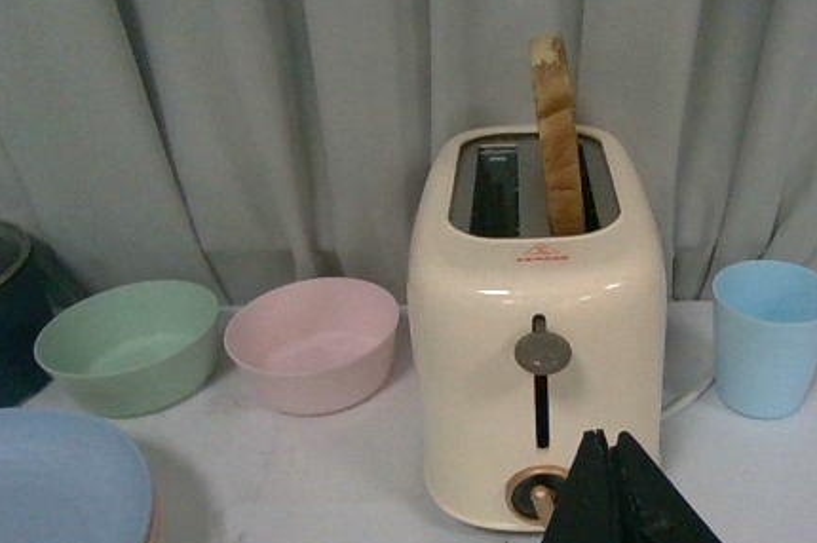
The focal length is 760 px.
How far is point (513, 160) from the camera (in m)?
0.478
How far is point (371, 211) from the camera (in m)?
0.535
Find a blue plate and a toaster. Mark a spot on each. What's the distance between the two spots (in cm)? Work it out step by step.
Blue plate: pixel (27, 500), depth ~ 42.0 cm
Toaster: pixel (538, 329), depth ~ 32.7 cm
Offset across the image ~ 30.1 cm
Depth offset = 42.0 - 32.7 = 9.3 cm
Straight-line distance = sqrt(offset across the image**2 + depth offset**2) = sqrt(30.1**2 + 9.3**2) = 31.5 cm
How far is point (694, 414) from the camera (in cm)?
49.0
